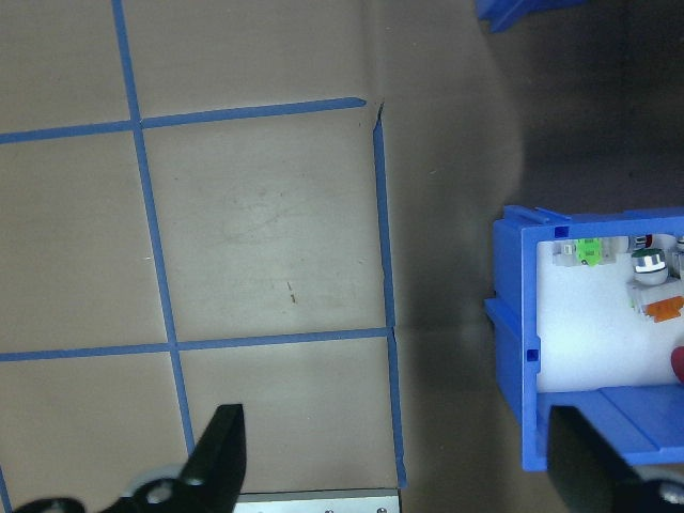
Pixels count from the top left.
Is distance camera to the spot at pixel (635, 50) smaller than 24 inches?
Yes.
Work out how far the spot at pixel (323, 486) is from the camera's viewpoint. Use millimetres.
Looks like 572 millimetres.
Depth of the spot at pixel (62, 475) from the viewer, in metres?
Approximately 0.588 metres.
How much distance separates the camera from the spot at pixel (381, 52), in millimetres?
472 millimetres from the camera.
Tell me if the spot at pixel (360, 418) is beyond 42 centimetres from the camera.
Yes.
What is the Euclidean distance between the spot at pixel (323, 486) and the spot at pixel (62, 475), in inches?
Straight line: 12.3 inches.
